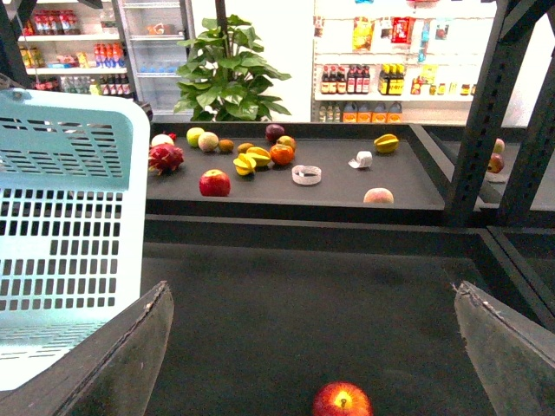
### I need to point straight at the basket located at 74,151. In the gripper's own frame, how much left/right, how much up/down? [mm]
268 mm left / 81 mm down

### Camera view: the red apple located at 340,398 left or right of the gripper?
Right

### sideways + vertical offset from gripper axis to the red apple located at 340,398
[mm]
72 mm right / 365 mm down

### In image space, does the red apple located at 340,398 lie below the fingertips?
Yes

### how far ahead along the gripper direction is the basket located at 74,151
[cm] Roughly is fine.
34 cm

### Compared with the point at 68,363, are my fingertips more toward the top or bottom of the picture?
Top

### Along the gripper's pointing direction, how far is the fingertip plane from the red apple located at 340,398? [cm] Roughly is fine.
19 cm

